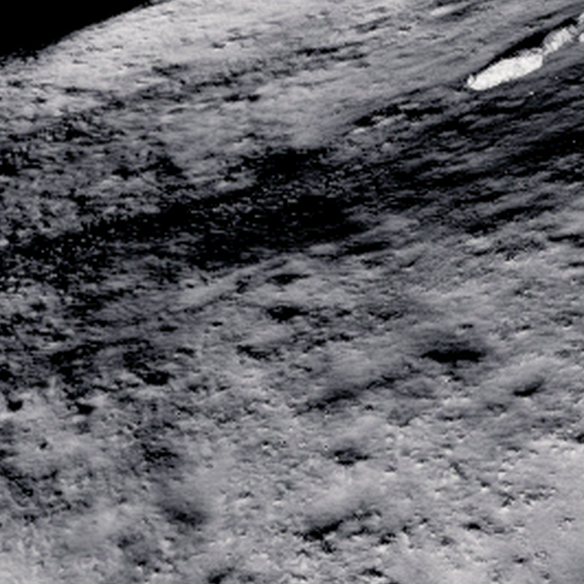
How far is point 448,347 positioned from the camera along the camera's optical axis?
9376mm

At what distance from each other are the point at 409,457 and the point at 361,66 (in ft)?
68.8

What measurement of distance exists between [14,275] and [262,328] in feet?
39.6

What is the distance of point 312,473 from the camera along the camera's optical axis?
8.85 meters

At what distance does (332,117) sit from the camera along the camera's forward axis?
22.5 meters

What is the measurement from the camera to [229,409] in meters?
11.0

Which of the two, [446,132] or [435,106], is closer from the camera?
[446,132]

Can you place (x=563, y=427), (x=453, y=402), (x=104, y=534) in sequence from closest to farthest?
1. (x=563, y=427)
2. (x=453, y=402)
3. (x=104, y=534)

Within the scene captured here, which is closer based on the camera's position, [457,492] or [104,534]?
[457,492]

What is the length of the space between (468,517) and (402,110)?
14.5 meters

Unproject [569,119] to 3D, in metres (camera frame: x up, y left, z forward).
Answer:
(3.39, -5.46, 13.26)

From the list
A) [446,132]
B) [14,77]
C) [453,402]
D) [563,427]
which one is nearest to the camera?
[563,427]

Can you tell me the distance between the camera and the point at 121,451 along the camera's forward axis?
11.6 metres

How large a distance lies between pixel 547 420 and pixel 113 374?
889 cm

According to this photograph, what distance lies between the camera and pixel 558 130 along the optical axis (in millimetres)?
13087

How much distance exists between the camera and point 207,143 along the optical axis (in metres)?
26.3

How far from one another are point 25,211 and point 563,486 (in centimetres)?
2417

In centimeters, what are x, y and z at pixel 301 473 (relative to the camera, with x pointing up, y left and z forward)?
(-226, -16, 895)

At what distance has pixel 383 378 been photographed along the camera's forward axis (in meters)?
9.57

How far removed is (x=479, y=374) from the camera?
8632 mm

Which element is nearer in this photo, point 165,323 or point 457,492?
point 457,492

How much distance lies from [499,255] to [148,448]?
6.21 m

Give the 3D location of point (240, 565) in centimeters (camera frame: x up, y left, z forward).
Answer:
(-314, 56, 830)
